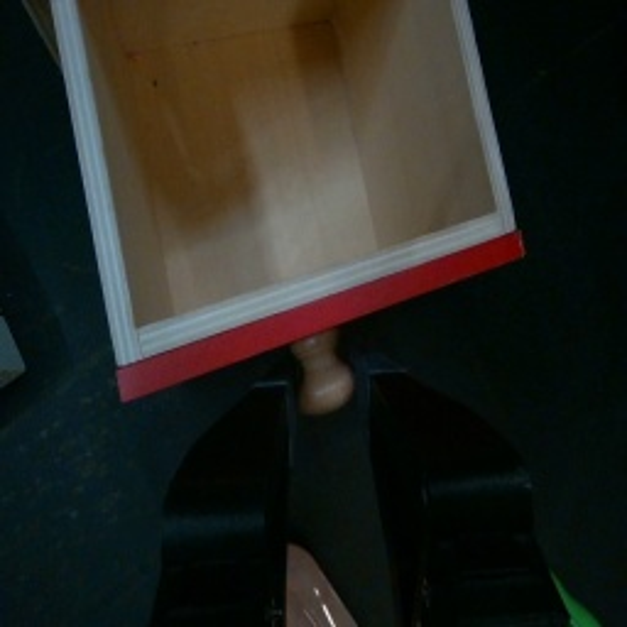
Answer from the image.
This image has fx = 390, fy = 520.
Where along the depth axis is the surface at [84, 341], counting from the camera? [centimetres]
16.2 cm

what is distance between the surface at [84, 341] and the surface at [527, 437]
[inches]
8.6 in

